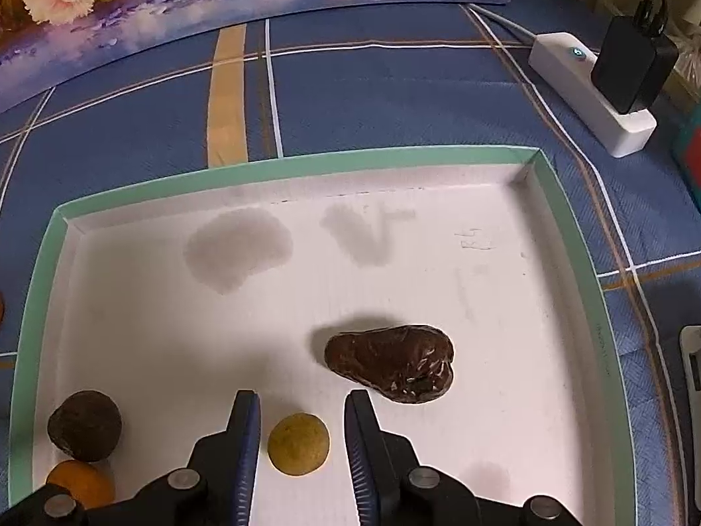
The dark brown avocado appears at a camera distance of 0.161 meters.
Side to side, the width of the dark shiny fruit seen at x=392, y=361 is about 0.030 meters.
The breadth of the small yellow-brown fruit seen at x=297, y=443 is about 0.026 meters.
